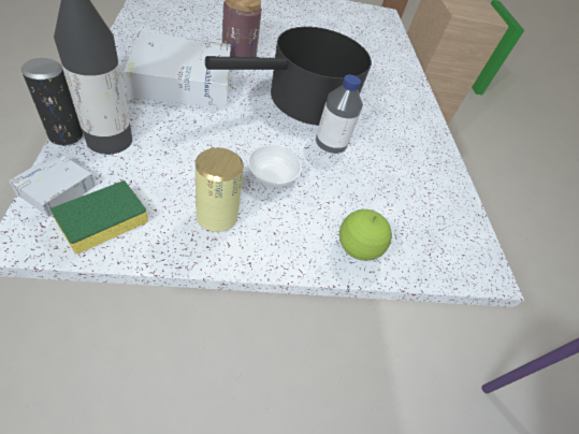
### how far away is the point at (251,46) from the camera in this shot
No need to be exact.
The point at (251,46) is at a depth of 861 mm.

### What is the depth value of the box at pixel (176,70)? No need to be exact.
The photo places the box at pixel (176,70) at a depth of 748 mm.

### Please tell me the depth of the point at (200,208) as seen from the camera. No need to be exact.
The distance between the lens and the point at (200,208) is 564 mm.

